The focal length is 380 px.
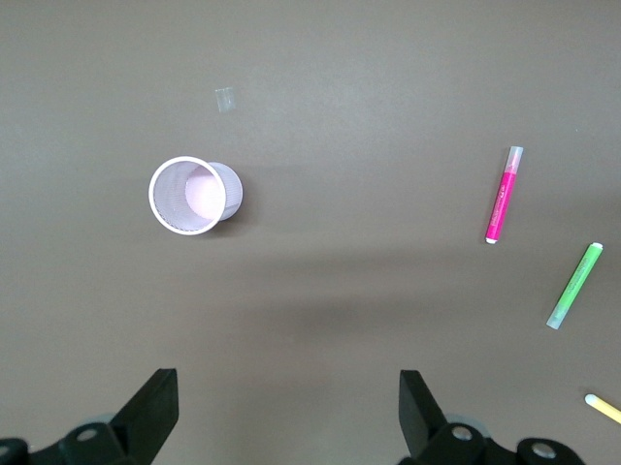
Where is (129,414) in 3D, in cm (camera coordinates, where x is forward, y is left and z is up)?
(11.7, 5.8, -5.6)

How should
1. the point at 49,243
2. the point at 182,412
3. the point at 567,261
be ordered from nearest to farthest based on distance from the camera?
the point at 567,261 < the point at 49,243 < the point at 182,412

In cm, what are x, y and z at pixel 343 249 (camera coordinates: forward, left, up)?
(53.2, -4.3, -1.8)

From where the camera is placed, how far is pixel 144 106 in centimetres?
51.2

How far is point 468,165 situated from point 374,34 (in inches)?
8.30

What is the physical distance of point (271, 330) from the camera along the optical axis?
0.559m

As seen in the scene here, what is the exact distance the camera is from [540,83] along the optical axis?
0.481 m

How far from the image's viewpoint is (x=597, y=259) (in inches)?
20.22

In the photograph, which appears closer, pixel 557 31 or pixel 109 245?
pixel 557 31

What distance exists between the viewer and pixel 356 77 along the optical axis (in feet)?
1.611

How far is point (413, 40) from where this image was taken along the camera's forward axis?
0.480m

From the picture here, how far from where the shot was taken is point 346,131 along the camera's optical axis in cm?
50.3

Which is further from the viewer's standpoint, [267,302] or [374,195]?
[267,302]

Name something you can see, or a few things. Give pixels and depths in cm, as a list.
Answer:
- pink cup (195, 195): 49.6 cm
- pink marker (504, 195): 49.5 cm

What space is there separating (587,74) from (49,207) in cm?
75.7

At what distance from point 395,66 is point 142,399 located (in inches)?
19.03

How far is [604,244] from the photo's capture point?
0.511 meters

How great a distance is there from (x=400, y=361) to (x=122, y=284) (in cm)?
42.9
